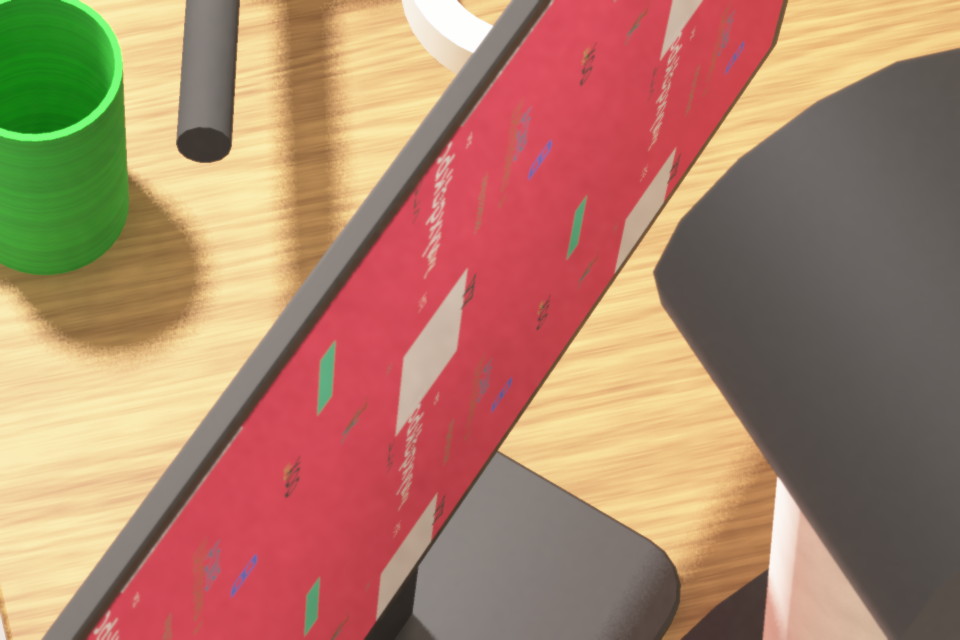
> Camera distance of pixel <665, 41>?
1.24 metres
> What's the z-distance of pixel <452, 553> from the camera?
1.45 metres
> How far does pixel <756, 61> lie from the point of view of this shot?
1.43 metres
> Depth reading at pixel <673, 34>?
1.25 metres
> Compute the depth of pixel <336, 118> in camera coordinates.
1.56 metres
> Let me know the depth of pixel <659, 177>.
1.37 metres
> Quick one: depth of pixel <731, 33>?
1.35 metres
